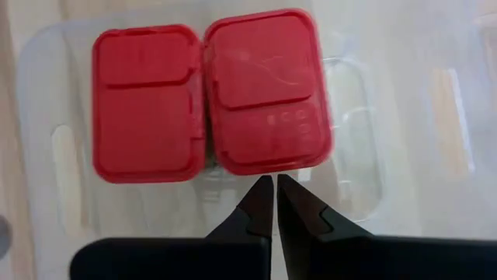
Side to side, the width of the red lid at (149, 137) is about 4.6 cm.
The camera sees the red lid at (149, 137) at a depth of 10.1 cm.
